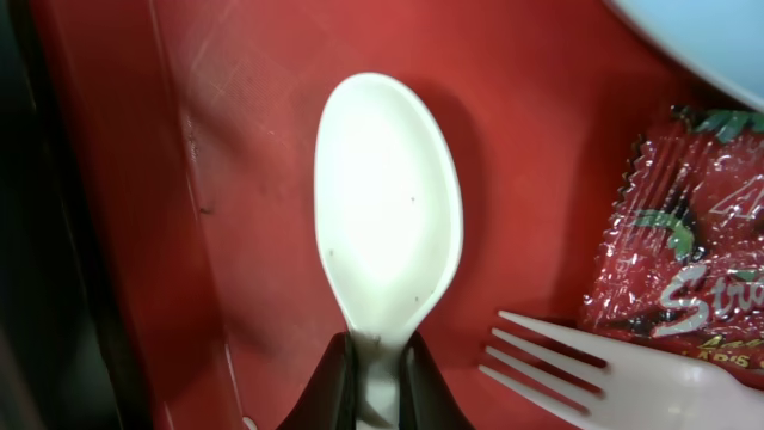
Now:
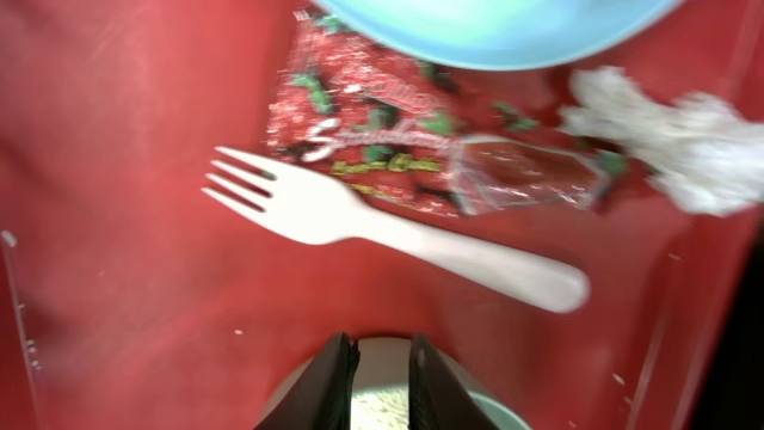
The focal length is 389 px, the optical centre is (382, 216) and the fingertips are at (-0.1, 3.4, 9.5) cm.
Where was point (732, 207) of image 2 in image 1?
out of view
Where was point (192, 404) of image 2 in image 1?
out of view
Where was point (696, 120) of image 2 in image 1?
out of view
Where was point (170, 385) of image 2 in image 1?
out of view
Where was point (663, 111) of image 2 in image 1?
out of view
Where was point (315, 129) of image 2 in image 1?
[673, 287]
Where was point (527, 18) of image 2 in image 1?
out of view
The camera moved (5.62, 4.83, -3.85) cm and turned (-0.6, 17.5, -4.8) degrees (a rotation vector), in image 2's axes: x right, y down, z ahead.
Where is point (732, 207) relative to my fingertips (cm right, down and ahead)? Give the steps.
Match in image 1: out of view, so can't triangulate
Estimated depth: about 14.2 cm
Right of the camera: about 13.0 cm
Down from the camera: about -0.3 cm
Offset = (right, down, depth) - fingertips = (13.0, -0.3, 14.2) - (-0.1, 3.4, 9.5) = (13.1, -3.7, 4.7) cm
Between the fingers? no
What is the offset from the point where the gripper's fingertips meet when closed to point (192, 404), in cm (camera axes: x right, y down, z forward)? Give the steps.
Match in image 1: out of view, so can't triangulate
Estimated depth: about 15.6 cm
Right of the camera = (x - centre x) * depth / focal length = (192 - 382) * 15.6 / 389 = -7.6 cm
Down from the camera = (y - centre y) * depth / focal length = (404 - 216) * 15.6 / 389 = 7.5 cm
Offset = (right, down, depth) - fingertips = (-7.6, 7.5, 15.6) - (-0.1, 3.4, 9.5) = (-7.5, 4.1, 6.1) cm
Between the fingers? no
